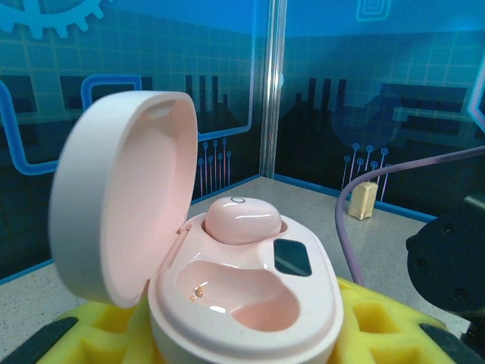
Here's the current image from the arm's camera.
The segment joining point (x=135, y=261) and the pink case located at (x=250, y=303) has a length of 3 cm.
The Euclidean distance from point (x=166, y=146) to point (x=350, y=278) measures 47 cm.
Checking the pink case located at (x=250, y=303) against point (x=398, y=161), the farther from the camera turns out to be point (x=398, y=161).
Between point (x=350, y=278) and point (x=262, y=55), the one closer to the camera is point (x=350, y=278).
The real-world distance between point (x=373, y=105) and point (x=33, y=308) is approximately 80 cm.
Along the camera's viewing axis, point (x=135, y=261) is 7 cm out.
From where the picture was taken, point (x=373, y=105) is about 75 cm away.
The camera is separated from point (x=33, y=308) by 39 cm.
